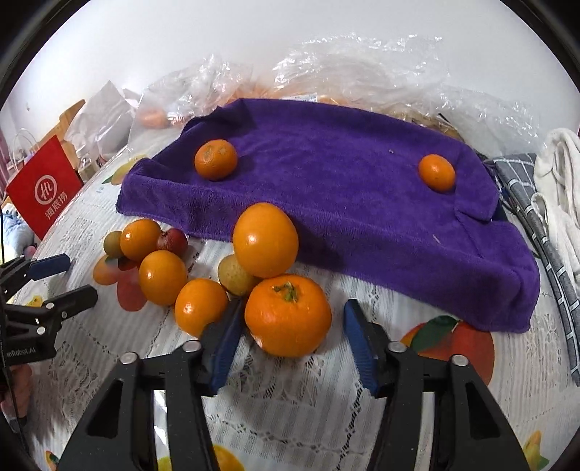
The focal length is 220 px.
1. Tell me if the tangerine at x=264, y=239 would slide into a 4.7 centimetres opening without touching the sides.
Yes
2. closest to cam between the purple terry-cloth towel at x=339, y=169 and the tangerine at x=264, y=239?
The tangerine
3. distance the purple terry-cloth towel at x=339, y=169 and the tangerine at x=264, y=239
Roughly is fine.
14 centimetres
